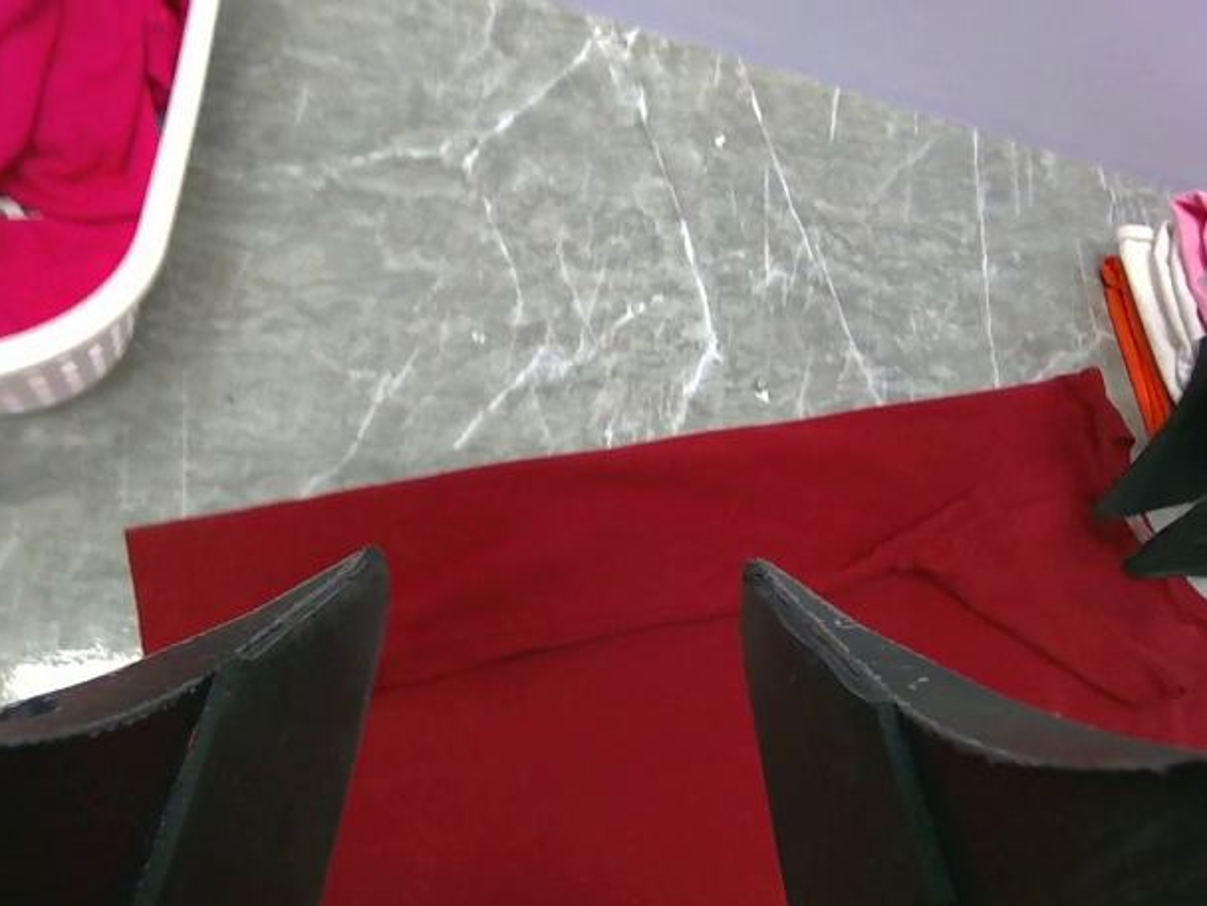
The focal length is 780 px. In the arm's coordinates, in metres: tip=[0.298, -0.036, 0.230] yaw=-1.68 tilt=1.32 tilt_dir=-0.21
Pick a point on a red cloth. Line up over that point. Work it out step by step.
Red cloth: at (558, 793)
Going straight down, the gripper lands at: (395, 713)
Offset right in the picture: about 0.077 m
Offset up in the picture: about -0.030 m
Picture right, in the arm's axes = (cos(yaw), sin(yaw)) = (cos(-1.68), sin(-1.68)) = (-0.109, -0.994)
Picture up, in the arm's axes = (-sin(yaw), cos(yaw)) = (0.994, -0.109)
Move = offset right * picture right + offset up * picture up = 0.077 * (-0.109, -0.994) + (-0.030) * (0.994, -0.109) = (-0.038, -0.073) m
Goal = tip + move = (0.298, -0.036) + (-0.038, -0.073) = (0.260, -0.109) m
Distance to move = sqrt((-0.038)^2 + (-0.073)^2) = 0.082 m
Lined up before moving (within 0.02 m)? 0.082 >= 0.02, so no
